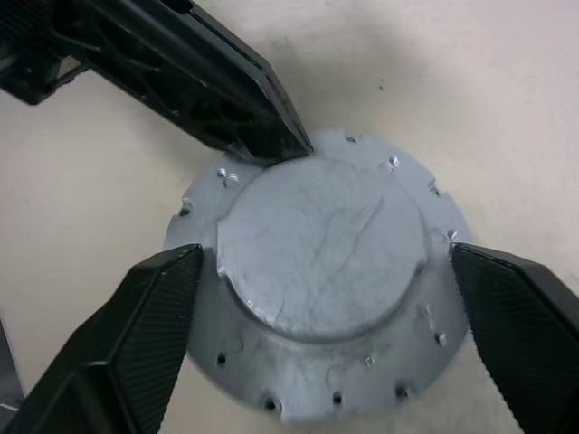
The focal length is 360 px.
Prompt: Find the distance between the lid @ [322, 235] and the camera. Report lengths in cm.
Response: 9.8

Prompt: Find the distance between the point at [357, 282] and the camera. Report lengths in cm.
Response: 9.2

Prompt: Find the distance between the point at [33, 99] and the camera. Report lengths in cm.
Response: 10.3

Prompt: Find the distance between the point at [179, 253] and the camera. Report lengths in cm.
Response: 8.5

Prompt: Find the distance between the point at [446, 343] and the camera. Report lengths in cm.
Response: 9.0

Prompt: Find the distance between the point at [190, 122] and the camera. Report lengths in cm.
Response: 10.7

